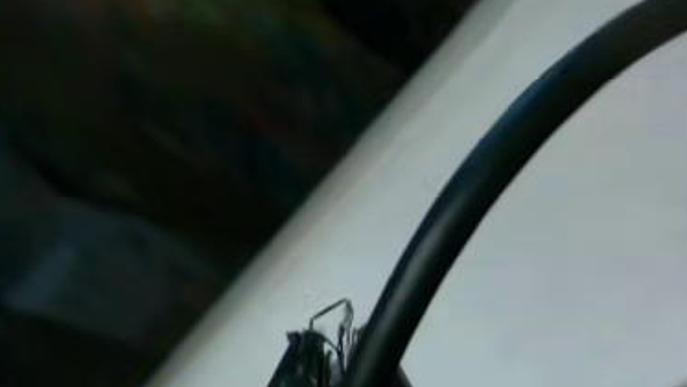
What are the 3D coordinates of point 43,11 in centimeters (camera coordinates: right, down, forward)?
(-27.9, -16.9, 53.8)

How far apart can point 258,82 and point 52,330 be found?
45.8 cm

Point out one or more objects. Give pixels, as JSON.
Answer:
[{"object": "thick black cable", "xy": [608, 28]}]

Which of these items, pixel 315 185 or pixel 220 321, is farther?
pixel 220 321

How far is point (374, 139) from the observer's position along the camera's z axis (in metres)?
0.520

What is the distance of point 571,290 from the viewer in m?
0.538

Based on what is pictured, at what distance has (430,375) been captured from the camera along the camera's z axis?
621mm

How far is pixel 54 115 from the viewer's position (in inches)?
23.35

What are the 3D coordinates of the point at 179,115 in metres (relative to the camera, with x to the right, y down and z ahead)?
(-0.159, -0.076, 0.571)

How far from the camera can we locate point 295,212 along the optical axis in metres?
0.599

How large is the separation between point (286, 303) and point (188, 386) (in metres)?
0.193

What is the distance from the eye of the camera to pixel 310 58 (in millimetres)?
522

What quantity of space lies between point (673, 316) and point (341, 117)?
341 millimetres

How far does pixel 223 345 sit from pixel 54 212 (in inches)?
9.46

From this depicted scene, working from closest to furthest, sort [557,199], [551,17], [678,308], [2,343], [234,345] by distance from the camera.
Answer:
1. [551,17]
2. [557,199]
3. [678,308]
4. [234,345]
5. [2,343]

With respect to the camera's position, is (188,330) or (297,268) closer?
(297,268)

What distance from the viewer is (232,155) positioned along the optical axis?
1.914 feet

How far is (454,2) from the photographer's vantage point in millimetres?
478
